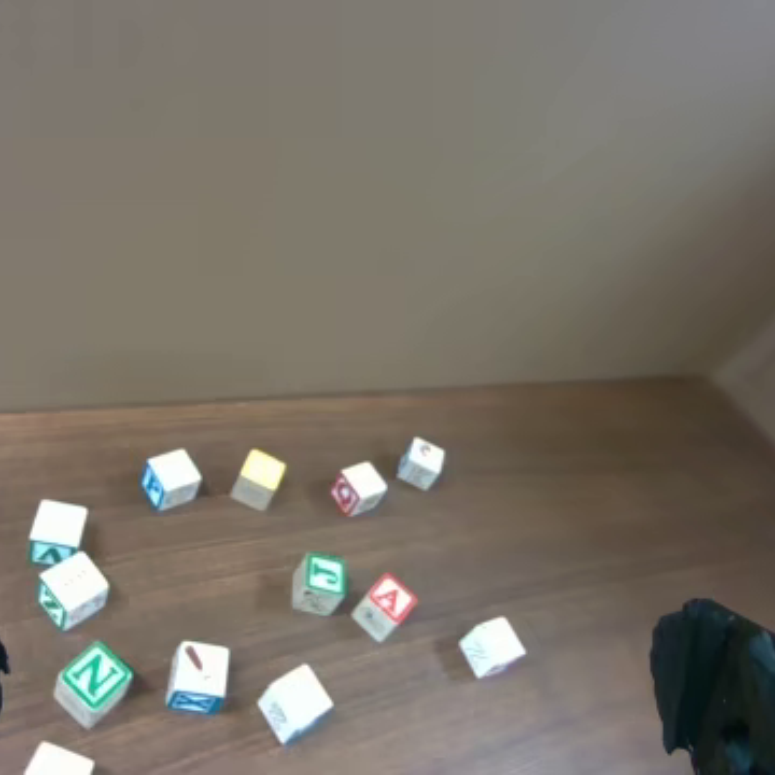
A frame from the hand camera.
Side of the cube at (296,702) with respect to the end effector: left or right?

left

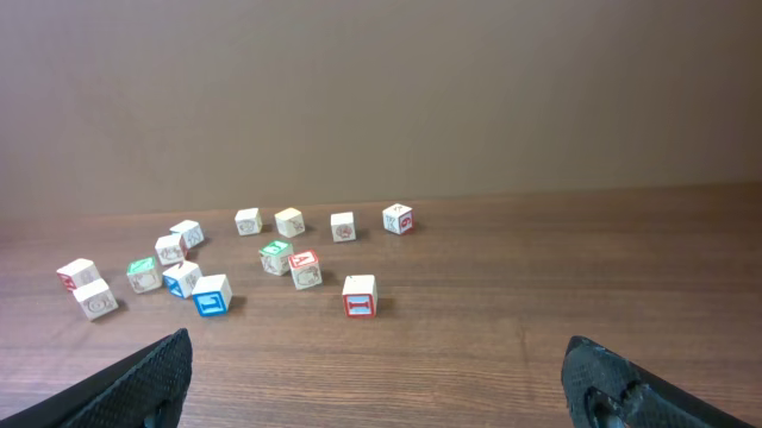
Side of the green-faced cube at (276,251) with respect to the end effector: left or right?

left

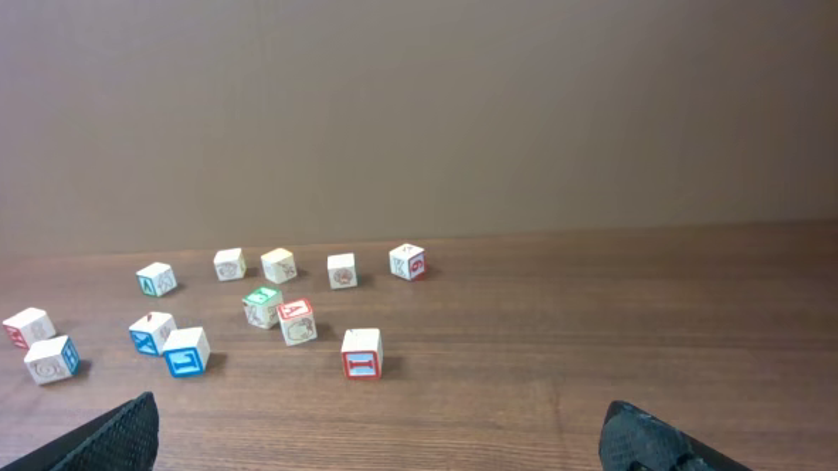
Side of the red-faced cube at (360,352) with respect to the end effector: left or right?

left

